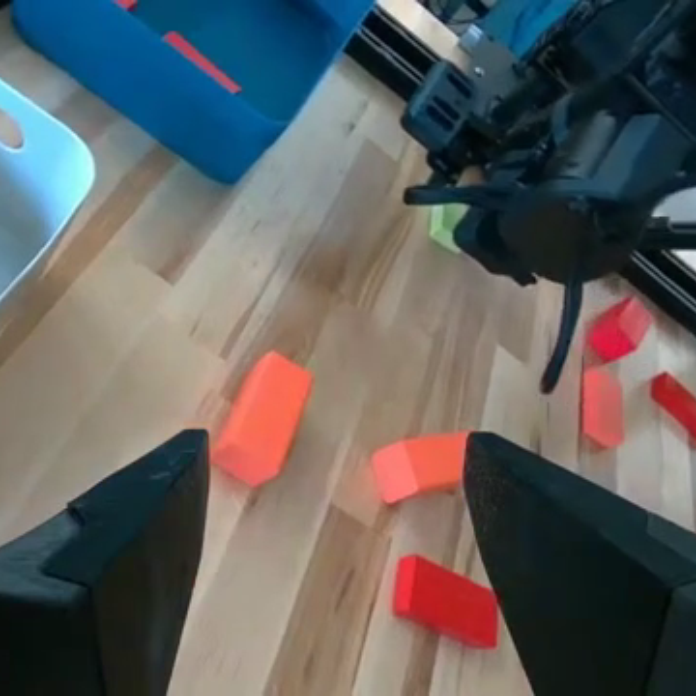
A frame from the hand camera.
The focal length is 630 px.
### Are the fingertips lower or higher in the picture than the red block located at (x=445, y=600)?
higher

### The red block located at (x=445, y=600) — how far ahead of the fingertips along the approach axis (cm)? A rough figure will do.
17 centimetres

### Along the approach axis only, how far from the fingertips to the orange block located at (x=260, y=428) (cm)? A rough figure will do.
18 centimetres

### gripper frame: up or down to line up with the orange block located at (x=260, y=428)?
down

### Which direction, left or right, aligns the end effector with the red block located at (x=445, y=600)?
right

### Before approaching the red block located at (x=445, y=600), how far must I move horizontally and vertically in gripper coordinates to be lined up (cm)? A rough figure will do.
right 7 centimetres, down 18 centimetres

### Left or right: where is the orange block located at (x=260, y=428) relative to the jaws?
left

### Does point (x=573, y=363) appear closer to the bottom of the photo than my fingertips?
no

